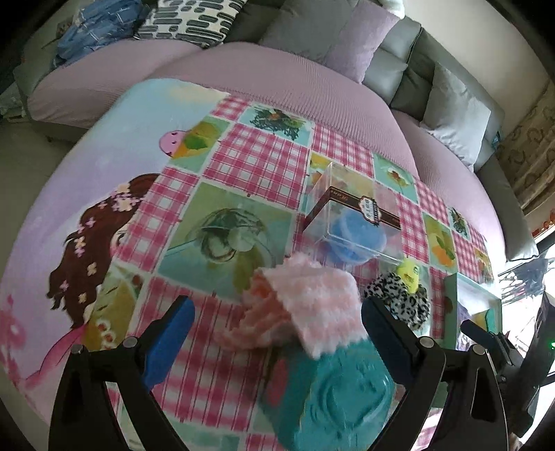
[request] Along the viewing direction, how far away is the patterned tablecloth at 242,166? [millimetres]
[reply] 254
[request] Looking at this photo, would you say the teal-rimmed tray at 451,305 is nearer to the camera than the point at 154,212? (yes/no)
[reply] no
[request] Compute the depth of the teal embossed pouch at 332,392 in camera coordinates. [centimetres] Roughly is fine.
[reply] 10
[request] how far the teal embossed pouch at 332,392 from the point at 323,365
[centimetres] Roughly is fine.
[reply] 2
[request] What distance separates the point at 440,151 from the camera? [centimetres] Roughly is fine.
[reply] 59
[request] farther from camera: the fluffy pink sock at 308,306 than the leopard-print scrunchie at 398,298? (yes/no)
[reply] no
